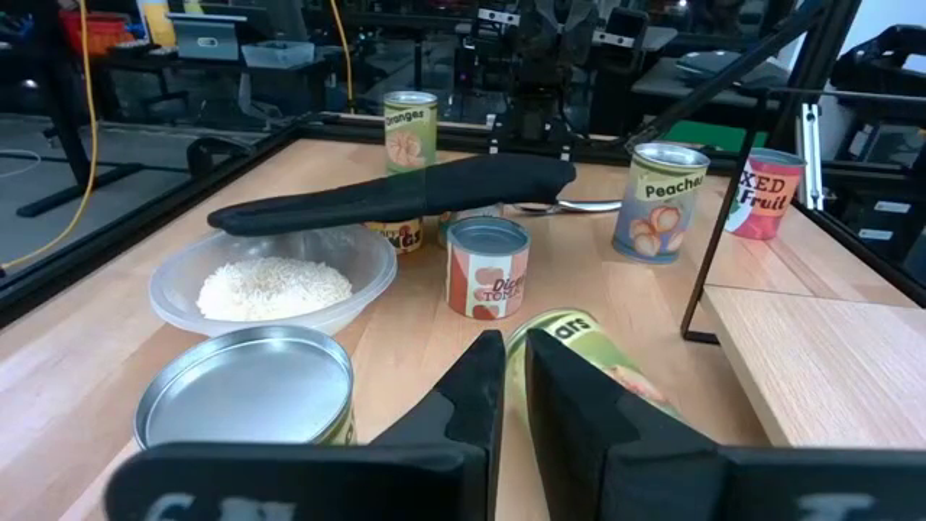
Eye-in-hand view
[request] If the green can at 410,107 and the silver-topped can at 667,165 traded places, would the silver-topped can at 667,165 end up to the right or left of the green can at 410,107?
[reply] left
[request] Project the centers of the silver-topped can at 667,165 and the tomato can at 486,239 onto the image's horizontal axis. Which end of the resulting interval, right or left, comes from the silver-topped can at 667,165?
[reply] right
